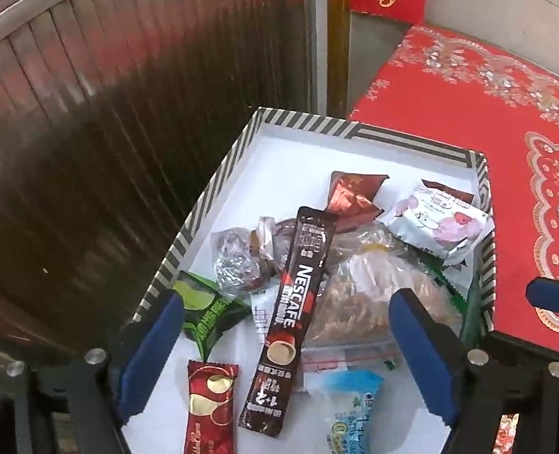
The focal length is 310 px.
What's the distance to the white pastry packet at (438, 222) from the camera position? roughly 6.9 in
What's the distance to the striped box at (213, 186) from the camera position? roughly 9.3 in
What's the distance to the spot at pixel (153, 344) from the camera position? roughly 3.3 in
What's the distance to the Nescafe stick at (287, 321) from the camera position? roughly 6.9 in
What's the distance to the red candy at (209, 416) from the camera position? roughly 6.4 in
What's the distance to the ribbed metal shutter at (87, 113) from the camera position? roughly 9.5 in
